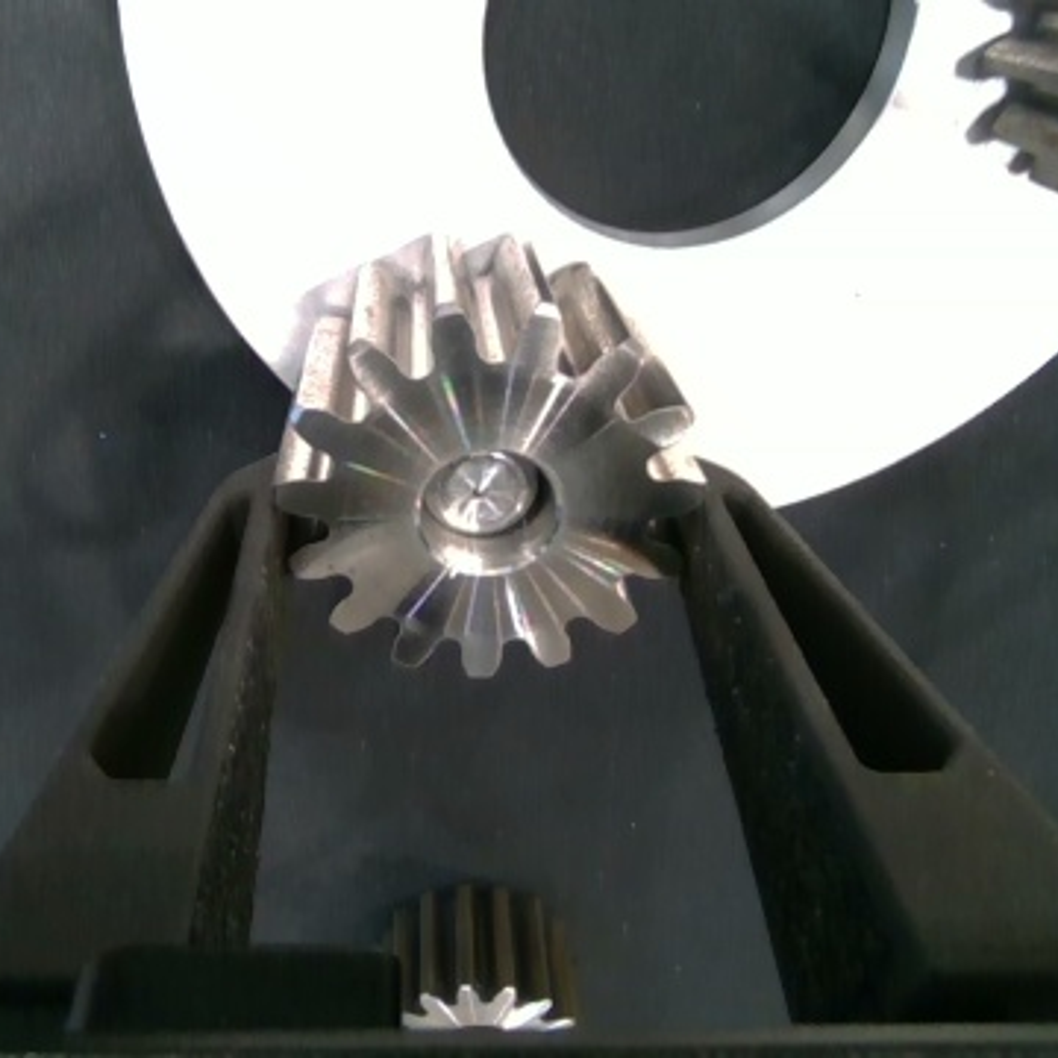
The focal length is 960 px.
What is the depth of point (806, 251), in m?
0.128
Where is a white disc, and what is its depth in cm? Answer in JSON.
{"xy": [850, 324], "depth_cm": 13.2}
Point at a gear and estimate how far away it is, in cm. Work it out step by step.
Position in the image: (483, 456)
Edge pixels: (292, 412), (692, 507)
Apparent span = sqrt((692 - 292)**2 + (507 - 412)**2) = 411 px
Physical span ~ 4.7 cm
Depth = focal length * physical span / apparent span = 960 * 4.7 / 411 = 11.0 cm
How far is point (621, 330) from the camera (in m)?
0.111
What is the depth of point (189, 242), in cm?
13.1
